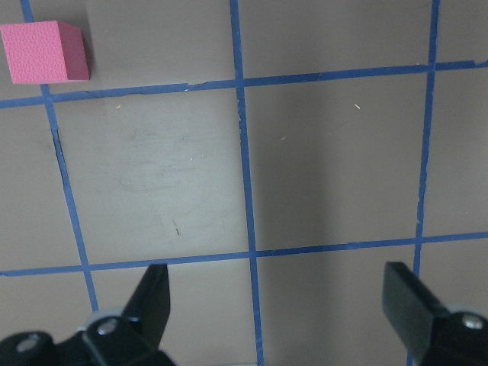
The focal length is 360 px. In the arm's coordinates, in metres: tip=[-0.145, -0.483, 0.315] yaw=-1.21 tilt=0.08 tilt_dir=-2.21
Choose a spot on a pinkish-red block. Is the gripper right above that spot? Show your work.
Pinkish-red block: pixel (44, 51)
Spot straight below the gripper: (253, 145)
Offset right in the image ≈ -0.219 m
Offset up in the image ≈ 0.115 m
Image right, in the arm's axes = (cos(yaw), sin(yaw)) = (cos(-1.21), sin(-1.21)) = (0.353, -0.936)
Image up, in the arm's axes = (-sin(yaw), cos(yaw)) = (0.936, 0.353)
Move = offset right × image right + offset up × image up = -0.219 × (0.353, -0.936) + 0.115 × (0.936, 0.353) = (0.030, 0.246) m
Goal = tip + move = (-0.145, -0.483) + (0.030, 0.246) = (-0.115, -0.237) m
Length of the move = √(0.030² + 0.246²) = 0.248 m
Lined up (within 0.02 m)? 0.248 ≥ 0.02, so no
